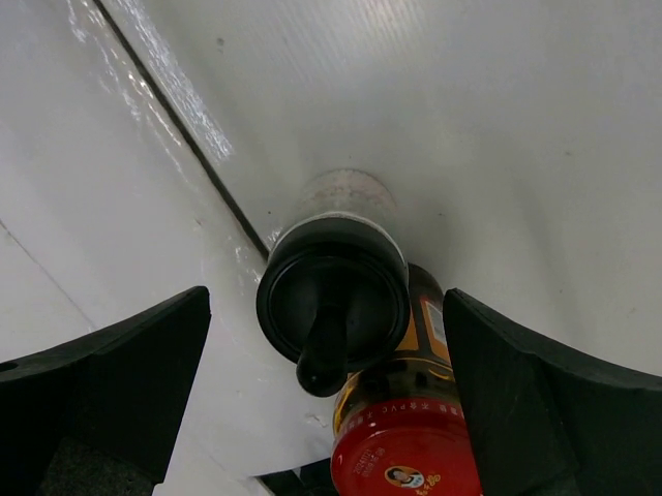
Q1. The black-capped shaker at (333, 300) — depth?
A1. 0.154 m

Q2. What is the distance between point (236, 116) and the black-capped shaker at (333, 300), measured point to point?
A2. 0.138 m

Q3. I need to know: is point (276, 62) over 0.13 m from the camera? Yes or no?
A3. yes

